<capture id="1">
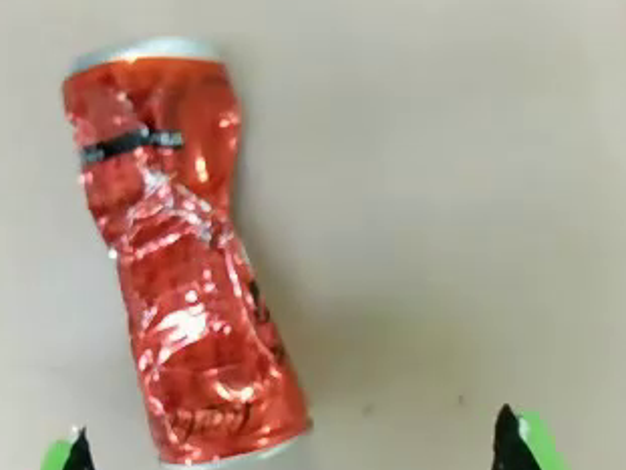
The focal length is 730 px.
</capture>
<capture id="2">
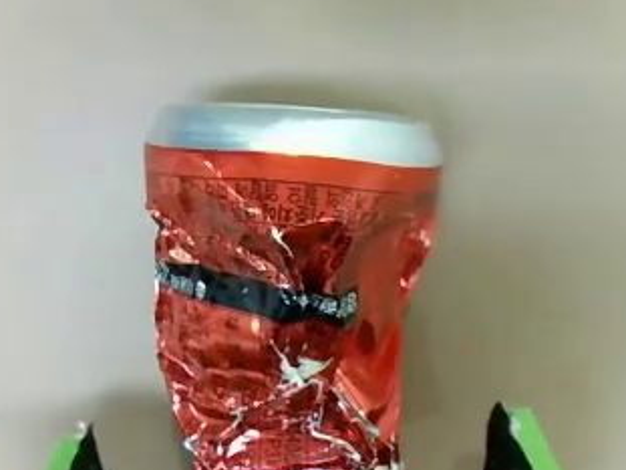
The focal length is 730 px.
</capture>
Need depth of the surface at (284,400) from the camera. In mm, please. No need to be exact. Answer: roughly 117 mm
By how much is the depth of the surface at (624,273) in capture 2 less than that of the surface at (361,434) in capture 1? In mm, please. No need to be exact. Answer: 97 mm
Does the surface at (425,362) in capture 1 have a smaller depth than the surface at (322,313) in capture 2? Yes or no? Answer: no
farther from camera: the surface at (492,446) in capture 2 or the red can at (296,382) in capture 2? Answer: the surface at (492,446) in capture 2
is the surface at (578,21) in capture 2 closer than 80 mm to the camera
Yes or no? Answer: no
